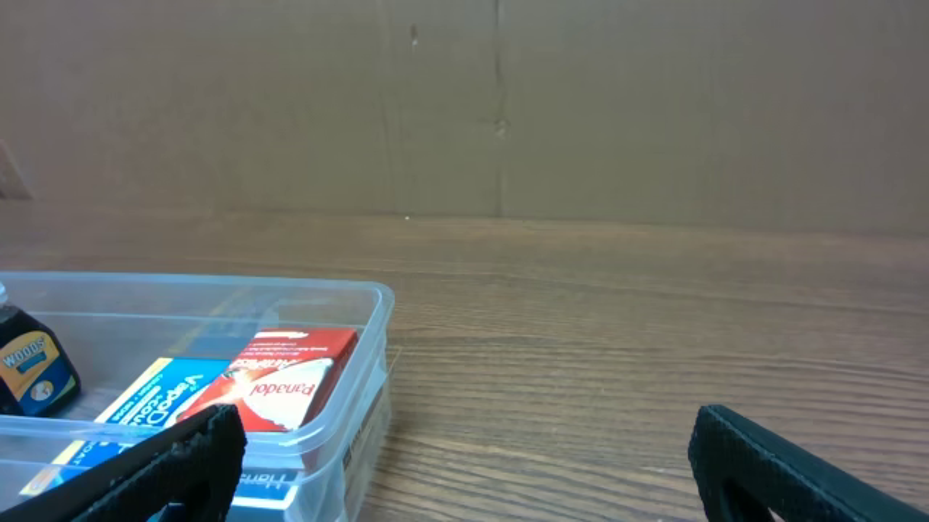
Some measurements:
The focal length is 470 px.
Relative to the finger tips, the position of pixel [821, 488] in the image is lower.
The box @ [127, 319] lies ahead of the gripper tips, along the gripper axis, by 0.22 m.
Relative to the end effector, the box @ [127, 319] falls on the left.
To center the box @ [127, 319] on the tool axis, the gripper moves 0.25 m left and 0.11 m down.
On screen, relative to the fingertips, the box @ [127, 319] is higher.
